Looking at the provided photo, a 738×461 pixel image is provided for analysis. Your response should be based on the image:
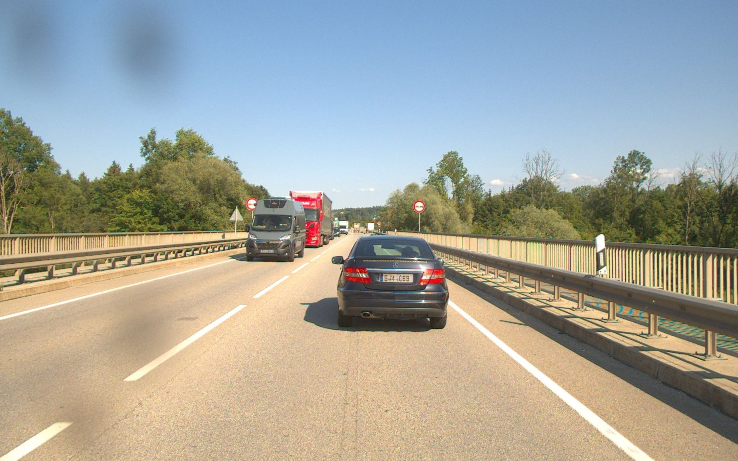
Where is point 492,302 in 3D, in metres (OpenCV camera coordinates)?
(2.60, 1.45, 13.39)

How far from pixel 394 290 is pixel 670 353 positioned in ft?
11.3

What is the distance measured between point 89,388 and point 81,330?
375 cm

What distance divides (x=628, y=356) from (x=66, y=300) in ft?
34.5

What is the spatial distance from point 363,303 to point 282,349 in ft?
4.21

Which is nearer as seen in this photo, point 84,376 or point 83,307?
point 84,376

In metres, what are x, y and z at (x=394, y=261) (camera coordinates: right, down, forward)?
(0.34, 0.40, 8.64)

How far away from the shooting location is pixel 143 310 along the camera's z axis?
1138 cm

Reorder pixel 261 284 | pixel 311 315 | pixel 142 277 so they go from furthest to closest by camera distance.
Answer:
pixel 142 277, pixel 261 284, pixel 311 315

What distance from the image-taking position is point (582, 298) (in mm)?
10715

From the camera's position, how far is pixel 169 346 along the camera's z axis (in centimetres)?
809

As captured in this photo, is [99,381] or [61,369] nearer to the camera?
[99,381]

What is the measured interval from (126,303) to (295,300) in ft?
10.8

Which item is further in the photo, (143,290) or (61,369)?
(143,290)

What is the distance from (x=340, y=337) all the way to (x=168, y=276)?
11.6 m

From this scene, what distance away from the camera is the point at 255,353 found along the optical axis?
7.77m

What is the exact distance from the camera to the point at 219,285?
1633 centimetres

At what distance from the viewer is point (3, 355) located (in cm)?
743

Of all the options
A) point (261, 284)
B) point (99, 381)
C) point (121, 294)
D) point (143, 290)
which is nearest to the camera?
point (99, 381)

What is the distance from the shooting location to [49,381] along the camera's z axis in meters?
6.29

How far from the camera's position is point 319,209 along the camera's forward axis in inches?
1842

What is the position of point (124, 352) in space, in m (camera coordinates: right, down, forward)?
(-2.97, 1.41, 7.77)

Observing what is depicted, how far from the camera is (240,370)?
6788 mm
